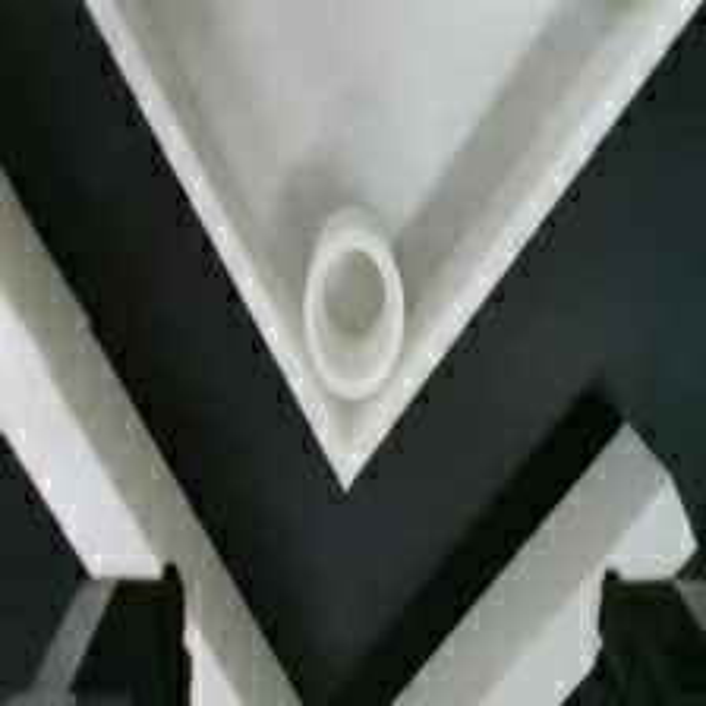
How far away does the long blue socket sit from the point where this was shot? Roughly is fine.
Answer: not found
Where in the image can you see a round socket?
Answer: (351, 300)
